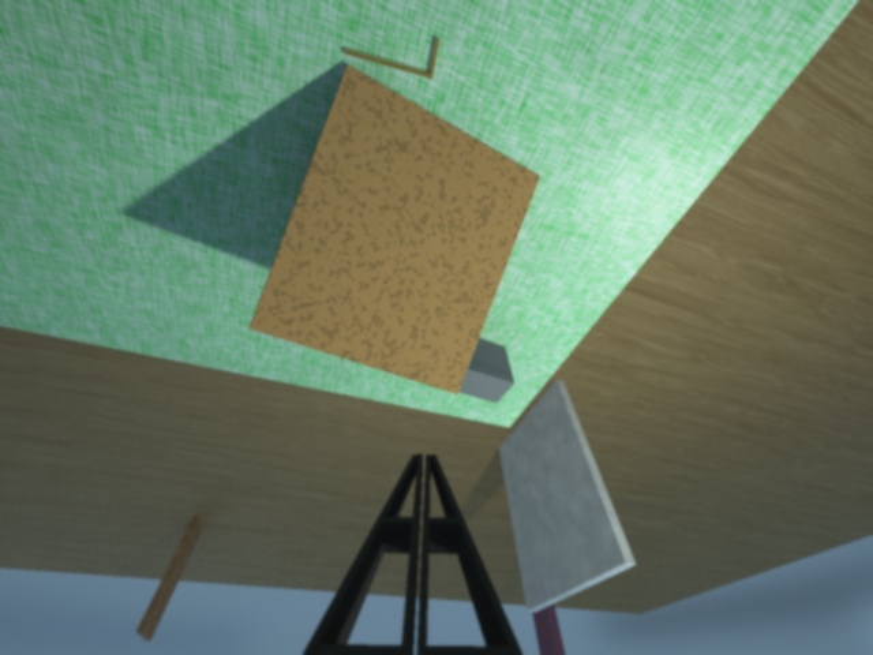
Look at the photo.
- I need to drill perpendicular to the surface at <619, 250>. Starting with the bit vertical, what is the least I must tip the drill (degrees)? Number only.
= 0
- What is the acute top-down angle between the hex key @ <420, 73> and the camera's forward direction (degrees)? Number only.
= 76
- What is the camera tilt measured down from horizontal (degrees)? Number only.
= 50
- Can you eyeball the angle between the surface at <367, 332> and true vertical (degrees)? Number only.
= 54
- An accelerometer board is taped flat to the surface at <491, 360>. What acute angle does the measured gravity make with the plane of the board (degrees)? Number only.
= 0
